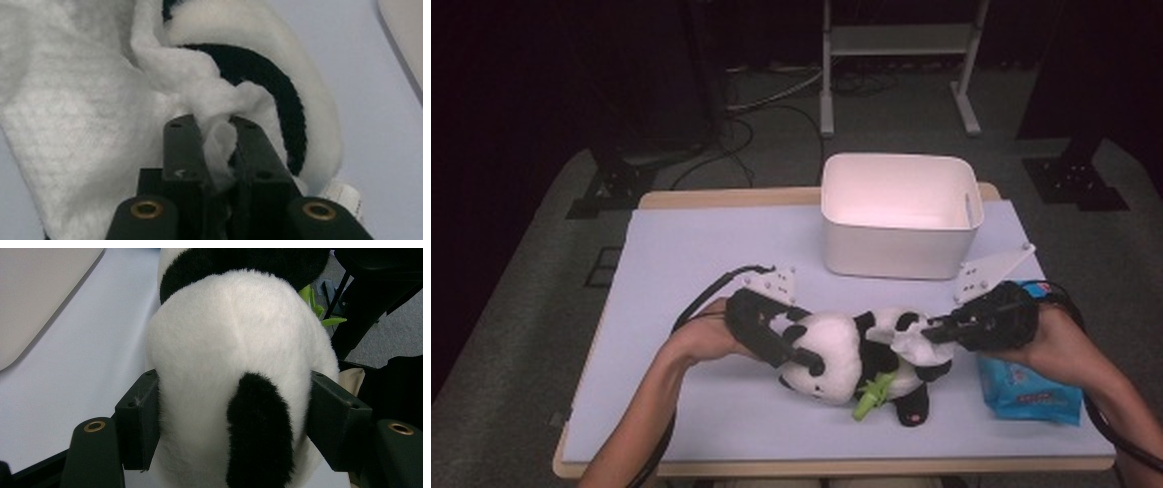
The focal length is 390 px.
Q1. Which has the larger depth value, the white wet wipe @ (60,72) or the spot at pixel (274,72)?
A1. spot at pixel (274,72)

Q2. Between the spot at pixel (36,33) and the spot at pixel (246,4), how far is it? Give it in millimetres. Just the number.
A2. 89

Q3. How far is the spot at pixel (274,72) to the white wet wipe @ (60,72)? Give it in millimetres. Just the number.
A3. 81

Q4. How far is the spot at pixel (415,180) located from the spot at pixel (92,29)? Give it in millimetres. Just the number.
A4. 245

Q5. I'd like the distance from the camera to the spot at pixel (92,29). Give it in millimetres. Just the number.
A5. 105

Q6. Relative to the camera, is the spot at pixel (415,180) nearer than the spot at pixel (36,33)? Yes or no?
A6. no

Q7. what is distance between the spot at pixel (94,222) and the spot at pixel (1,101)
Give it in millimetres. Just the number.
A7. 40

